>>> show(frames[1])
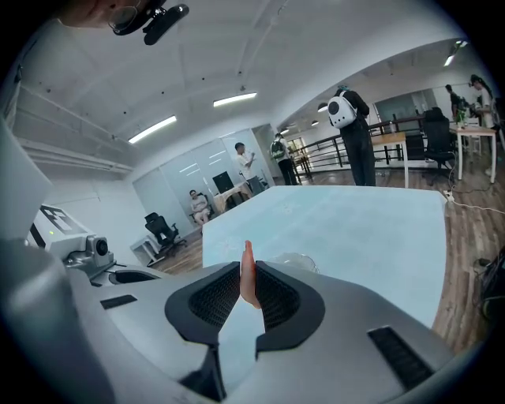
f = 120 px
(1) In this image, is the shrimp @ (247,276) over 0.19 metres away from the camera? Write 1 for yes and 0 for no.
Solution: 0
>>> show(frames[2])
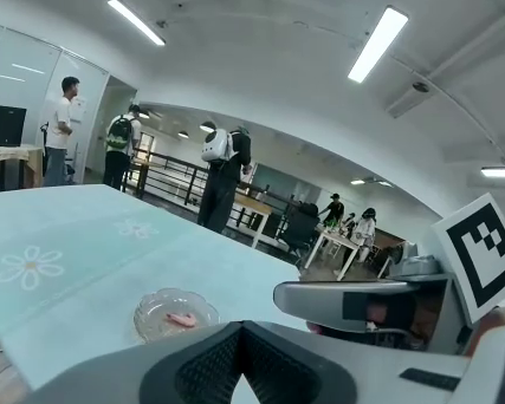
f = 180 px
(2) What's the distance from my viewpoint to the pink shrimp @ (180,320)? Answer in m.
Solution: 0.26 metres
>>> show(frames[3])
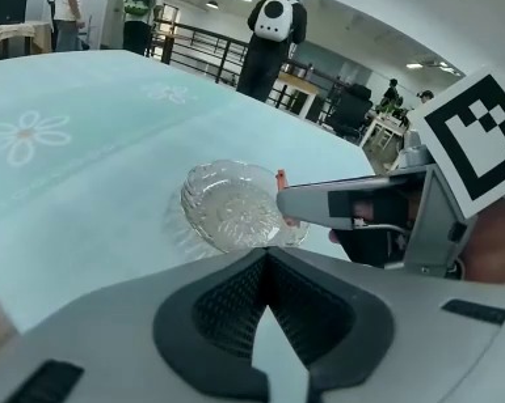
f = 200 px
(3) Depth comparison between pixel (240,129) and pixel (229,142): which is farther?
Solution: pixel (240,129)
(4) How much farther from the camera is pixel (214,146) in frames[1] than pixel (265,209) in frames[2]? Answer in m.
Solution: 0.82 metres
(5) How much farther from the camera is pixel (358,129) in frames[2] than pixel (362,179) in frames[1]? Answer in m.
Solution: 1.63 metres
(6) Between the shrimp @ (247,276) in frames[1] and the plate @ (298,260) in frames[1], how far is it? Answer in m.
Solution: 0.23 metres
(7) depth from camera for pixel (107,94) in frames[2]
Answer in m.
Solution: 2.86 metres
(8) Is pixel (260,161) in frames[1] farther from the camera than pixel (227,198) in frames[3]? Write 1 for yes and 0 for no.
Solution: 1
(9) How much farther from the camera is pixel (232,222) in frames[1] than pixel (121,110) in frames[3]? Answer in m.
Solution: 0.45 metres
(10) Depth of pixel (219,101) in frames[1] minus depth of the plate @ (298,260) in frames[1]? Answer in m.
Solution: 1.96 metres
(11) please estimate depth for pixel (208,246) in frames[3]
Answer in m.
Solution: 0.21 metres
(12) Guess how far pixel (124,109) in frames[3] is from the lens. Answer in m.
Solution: 0.33 metres
